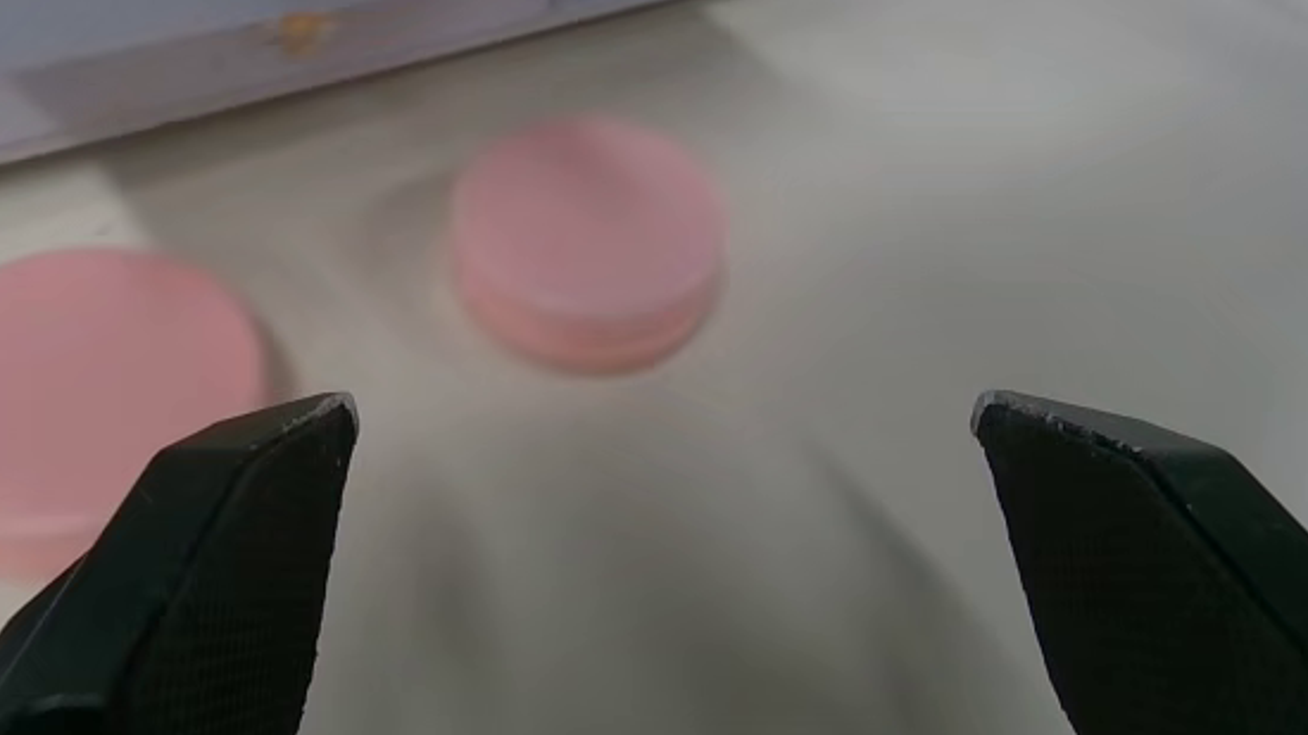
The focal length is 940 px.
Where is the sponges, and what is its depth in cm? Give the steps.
Pixel: (586, 236)
Endpoints: (451, 229), (722, 261)
Apparent size = √((722 − 451)² + (261 − 229)²) = 273 px
True size ≈ 5.3 cm
Distance from the camera = focal length × true size ÷ apparent size = 940 × 5.3 ÷ 273 = 18.2 cm
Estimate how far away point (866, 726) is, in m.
0.136
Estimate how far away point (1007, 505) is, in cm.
9.5
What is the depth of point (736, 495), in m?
0.163
